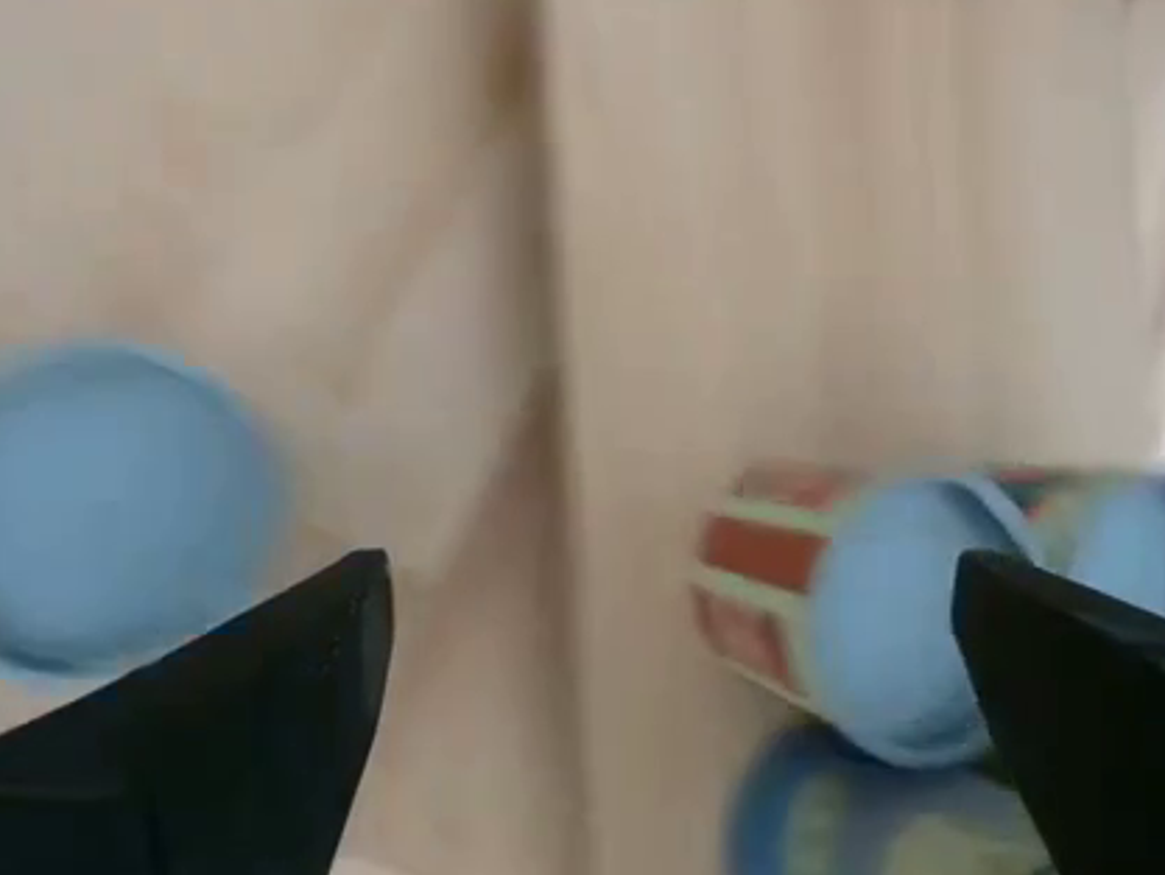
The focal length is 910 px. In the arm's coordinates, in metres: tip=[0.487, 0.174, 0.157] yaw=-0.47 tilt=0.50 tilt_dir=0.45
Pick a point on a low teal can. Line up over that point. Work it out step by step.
Low teal can: pixel (873, 842)
Going straight down, the gripper lands at: (462, 509)
Gap right in the picture ≈ 0.072 m
Gap up in the picture ≈ -0.067 m
Picture right, in the arm's axes = (cos(yaw), sin(yaw)) = (cos(-0.47), sin(-0.47)) = (0.892, -0.453)
Picture up, in the arm's axes = (-sin(yaw), cos(yaw)) = (0.453, 0.892)
Move = gap right × picture right + gap up × picture up = 0.072 × (0.892, -0.453) + (-0.067) × (0.453, 0.892) = (0.034, -0.092) m
New position = tip + move = (0.487, 0.174) + (0.034, -0.092) = (0.521, 0.082) m
Distance to move = √(0.034² + (-0.092)²) = 0.098 m
Lined up before moving (within 0.02 m)? 0.098 ≥ 0.02, so no
